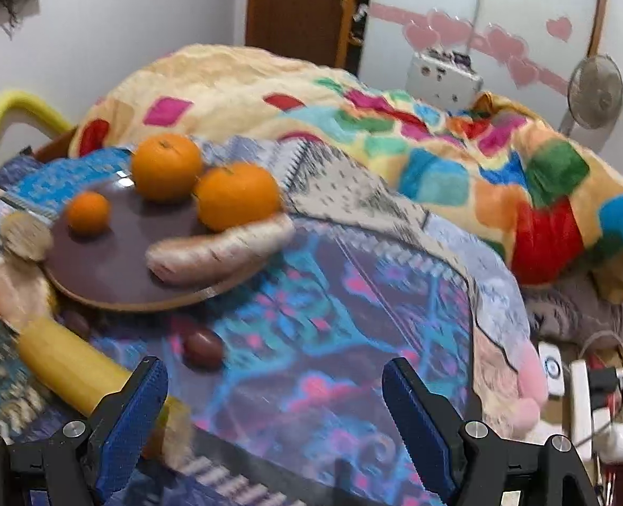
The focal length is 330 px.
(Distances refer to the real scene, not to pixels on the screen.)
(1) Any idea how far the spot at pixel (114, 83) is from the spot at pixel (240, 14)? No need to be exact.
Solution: Approx. 145 cm.
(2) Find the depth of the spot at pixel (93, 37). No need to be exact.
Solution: Approx. 103 cm.
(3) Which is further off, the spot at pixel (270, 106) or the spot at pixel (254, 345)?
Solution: The spot at pixel (270, 106).
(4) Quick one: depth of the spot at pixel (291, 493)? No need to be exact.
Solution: Approx. 12 cm.
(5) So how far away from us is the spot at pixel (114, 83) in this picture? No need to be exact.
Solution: Approx. 131 cm.
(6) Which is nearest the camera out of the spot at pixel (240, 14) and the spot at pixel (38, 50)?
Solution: The spot at pixel (38, 50).
